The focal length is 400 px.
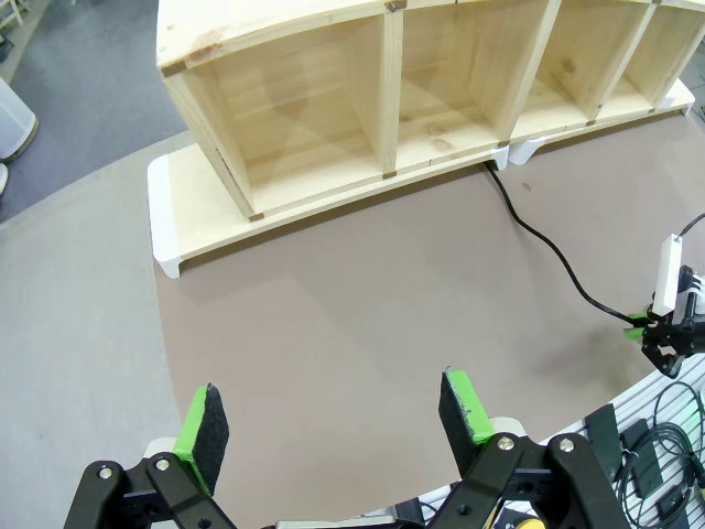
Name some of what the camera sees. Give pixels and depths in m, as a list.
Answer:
- wooden shelf [386, 99]: 0.408 m
- white base board [171, 211]: 0.552 m
- table [386, 320]: 0.533 m

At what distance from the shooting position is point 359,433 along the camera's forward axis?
0.48 m

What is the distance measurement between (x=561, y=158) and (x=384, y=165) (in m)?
0.34

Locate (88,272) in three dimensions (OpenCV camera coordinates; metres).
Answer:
(-1.165, 0.011, 1.502)

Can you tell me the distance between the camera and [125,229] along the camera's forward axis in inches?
61.48

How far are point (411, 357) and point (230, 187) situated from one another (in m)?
0.31

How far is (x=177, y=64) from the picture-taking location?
0.28m

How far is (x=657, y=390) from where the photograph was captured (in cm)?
59.0

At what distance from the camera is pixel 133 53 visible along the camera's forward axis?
2042 millimetres

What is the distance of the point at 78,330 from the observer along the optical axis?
1.41 metres

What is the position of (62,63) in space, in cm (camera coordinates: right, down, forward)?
(-220.0, -157.0, 215.5)

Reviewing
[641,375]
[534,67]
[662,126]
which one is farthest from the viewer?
[662,126]

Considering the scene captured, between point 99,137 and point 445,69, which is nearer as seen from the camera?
point 445,69

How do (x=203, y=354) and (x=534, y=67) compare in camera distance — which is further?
(x=203, y=354)

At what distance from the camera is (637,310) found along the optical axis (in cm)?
51.0

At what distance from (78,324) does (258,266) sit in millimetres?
1353

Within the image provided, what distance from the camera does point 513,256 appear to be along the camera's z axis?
553mm

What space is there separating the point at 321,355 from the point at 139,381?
3.756 ft
